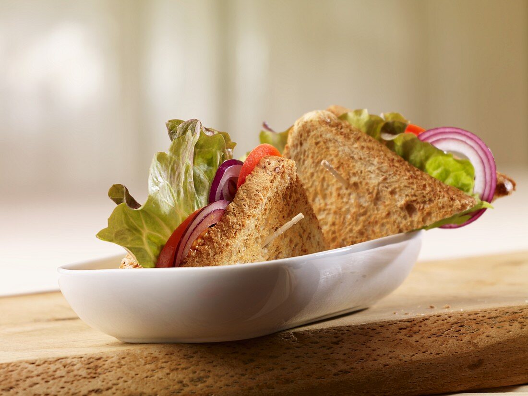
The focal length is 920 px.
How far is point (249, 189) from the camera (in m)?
0.47
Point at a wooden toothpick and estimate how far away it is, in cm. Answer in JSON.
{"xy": [282, 229], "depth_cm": 47.0}
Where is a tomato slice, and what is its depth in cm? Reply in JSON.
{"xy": [174, 243], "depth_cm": 43.8}
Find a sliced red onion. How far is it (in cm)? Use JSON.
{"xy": [472, 154], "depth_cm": 59.0}
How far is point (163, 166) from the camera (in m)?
0.44
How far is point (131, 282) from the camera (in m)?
0.41
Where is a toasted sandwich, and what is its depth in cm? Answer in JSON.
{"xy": [379, 175], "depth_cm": 55.7}
